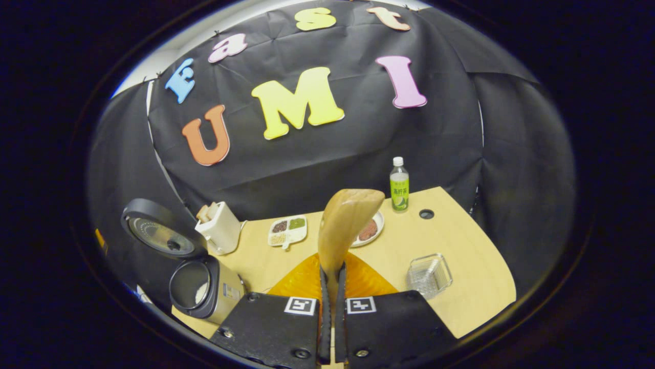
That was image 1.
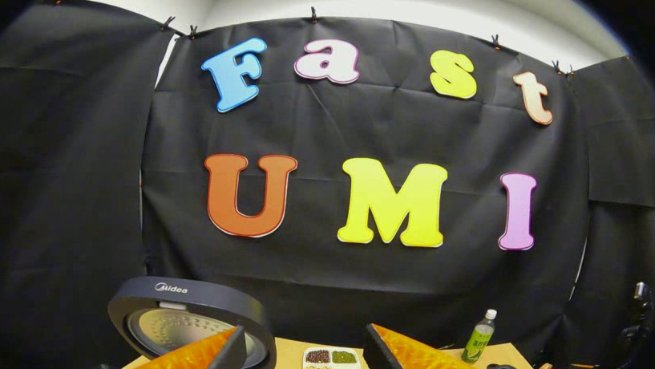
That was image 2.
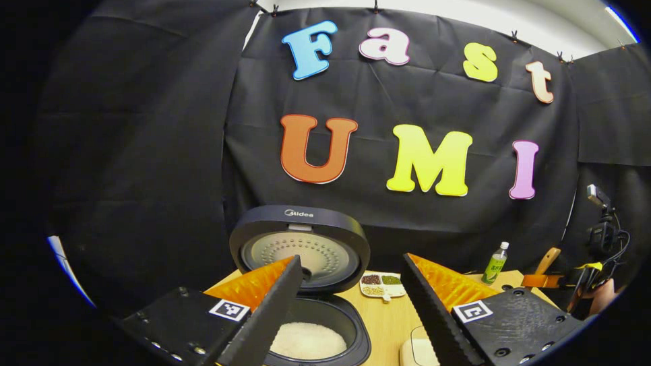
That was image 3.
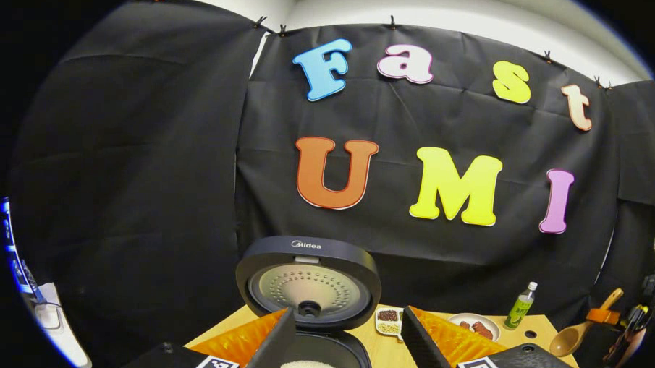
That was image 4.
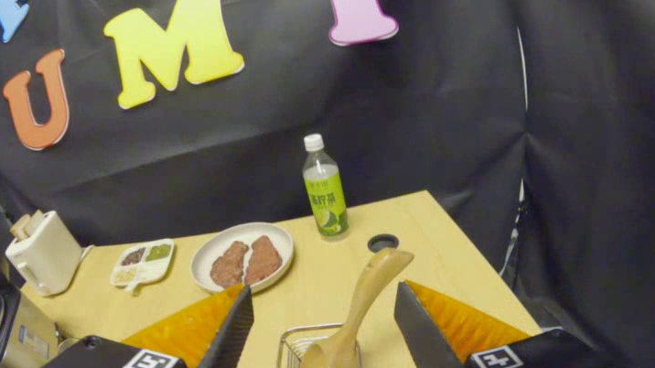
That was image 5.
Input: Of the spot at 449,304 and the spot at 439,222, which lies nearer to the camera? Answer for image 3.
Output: the spot at 449,304
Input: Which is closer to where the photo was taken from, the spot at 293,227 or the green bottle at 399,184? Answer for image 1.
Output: the green bottle at 399,184
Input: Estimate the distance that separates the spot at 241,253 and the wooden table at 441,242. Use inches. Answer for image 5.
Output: 14.4 inches
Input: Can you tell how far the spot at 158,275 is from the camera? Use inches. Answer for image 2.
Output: 29.8 inches
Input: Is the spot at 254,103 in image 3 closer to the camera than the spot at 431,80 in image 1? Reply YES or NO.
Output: NO
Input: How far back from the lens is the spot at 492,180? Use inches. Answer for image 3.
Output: 27.2 inches
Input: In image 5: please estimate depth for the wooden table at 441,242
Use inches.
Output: 18.3 inches
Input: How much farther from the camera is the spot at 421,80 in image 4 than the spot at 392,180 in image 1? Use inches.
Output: 10.4 inches
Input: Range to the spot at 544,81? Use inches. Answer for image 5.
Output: 22.3 inches
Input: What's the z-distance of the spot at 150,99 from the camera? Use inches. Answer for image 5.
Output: 24.1 inches
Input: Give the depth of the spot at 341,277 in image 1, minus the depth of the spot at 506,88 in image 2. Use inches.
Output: -25.0 inches
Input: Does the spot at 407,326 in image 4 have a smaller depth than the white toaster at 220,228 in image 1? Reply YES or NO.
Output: YES
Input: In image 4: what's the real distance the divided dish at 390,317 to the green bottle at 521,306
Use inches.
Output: 17.2 inches
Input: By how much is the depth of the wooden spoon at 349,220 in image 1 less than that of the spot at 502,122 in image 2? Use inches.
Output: 25.3 inches
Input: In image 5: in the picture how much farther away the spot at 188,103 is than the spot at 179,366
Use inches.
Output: 22.3 inches
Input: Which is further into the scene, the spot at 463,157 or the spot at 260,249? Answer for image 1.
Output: the spot at 463,157
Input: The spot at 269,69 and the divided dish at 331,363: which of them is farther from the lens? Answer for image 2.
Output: the spot at 269,69
